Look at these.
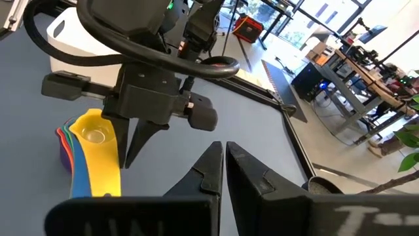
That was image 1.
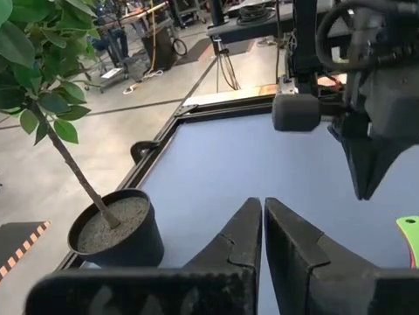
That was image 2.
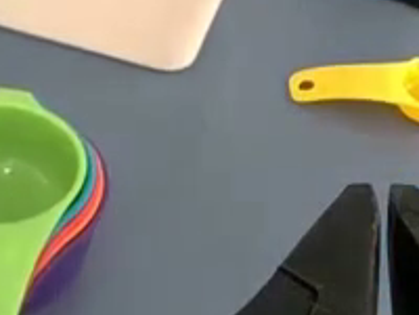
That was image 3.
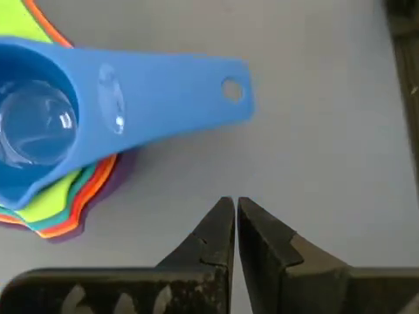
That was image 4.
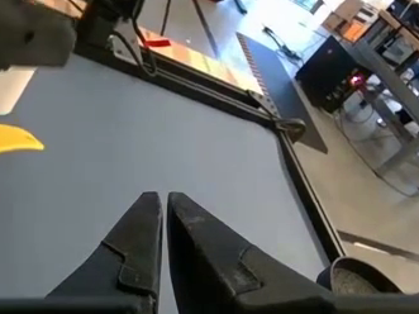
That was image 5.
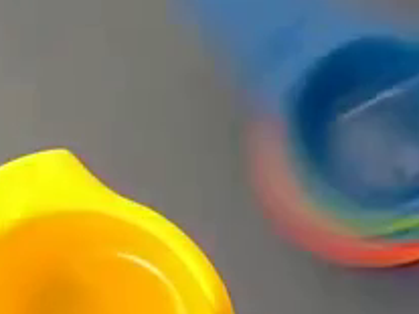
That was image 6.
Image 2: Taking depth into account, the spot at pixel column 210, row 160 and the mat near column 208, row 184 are 0.08 metres apart.
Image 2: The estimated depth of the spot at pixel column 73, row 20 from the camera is 0.28 metres.
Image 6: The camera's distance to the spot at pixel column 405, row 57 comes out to 0.23 metres.
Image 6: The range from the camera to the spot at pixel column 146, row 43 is 0.33 metres.
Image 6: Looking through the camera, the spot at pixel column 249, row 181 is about 0.30 metres away.
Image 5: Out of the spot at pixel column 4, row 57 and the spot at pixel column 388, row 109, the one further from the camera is the spot at pixel column 388, row 109.
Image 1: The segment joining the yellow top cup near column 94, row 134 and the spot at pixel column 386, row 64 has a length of 4.06 metres.
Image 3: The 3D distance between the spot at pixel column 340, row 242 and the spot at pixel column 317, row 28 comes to 0.46 metres.
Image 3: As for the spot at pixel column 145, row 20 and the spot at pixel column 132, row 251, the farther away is the spot at pixel column 145, row 20.
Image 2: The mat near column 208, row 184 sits 0.59 metres from the camera.
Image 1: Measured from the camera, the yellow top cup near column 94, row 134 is 0.28 metres away.
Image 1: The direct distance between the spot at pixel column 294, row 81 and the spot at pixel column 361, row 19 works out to 1.50 metres.
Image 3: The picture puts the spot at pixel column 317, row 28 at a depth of 0.52 metres.
